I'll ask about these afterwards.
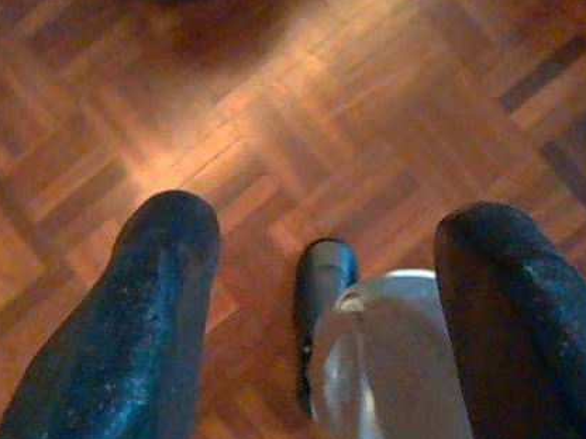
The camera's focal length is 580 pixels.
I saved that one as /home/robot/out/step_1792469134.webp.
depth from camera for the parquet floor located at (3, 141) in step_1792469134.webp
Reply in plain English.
Estimated at 0.675 m.
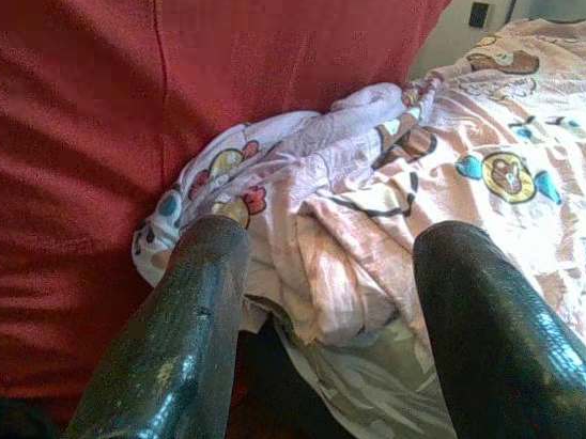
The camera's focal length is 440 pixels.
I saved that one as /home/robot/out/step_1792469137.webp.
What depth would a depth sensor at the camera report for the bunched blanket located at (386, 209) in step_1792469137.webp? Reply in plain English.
Somewhere near 0.507 m.
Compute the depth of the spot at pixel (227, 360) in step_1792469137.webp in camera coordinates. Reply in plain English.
0.077 m or so.
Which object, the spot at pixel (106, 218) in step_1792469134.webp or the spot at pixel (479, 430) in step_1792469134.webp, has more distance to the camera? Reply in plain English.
Farther: the spot at pixel (106, 218) in step_1792469134.webp
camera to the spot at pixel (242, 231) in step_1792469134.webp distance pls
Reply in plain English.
0.659 m from the camera.
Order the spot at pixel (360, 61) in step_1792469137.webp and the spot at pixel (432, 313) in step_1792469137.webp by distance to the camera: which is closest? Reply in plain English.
Closer: the spot at pixel (432, 313) in step_1792469137.webp
